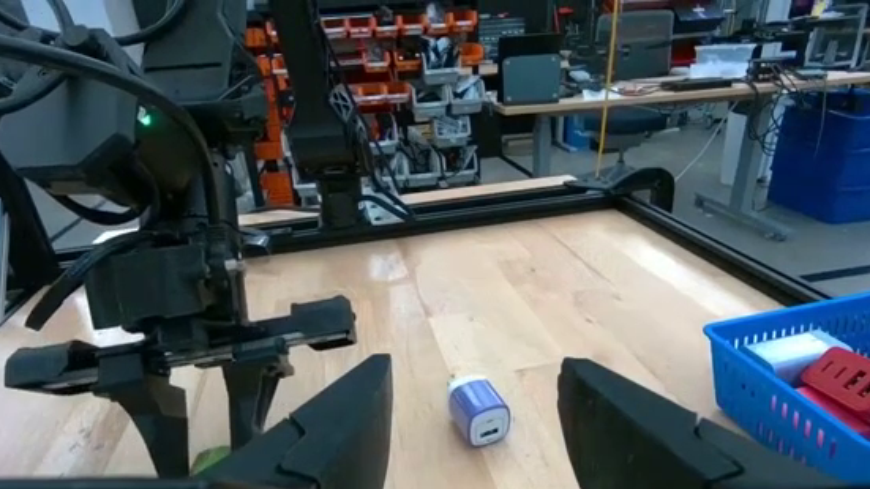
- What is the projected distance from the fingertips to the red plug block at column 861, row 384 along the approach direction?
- About 5.1 inches along the axis.
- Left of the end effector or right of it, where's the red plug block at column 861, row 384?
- Right, I think.
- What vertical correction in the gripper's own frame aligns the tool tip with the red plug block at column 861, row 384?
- It's 3.3 inches down in the gripper's frame.
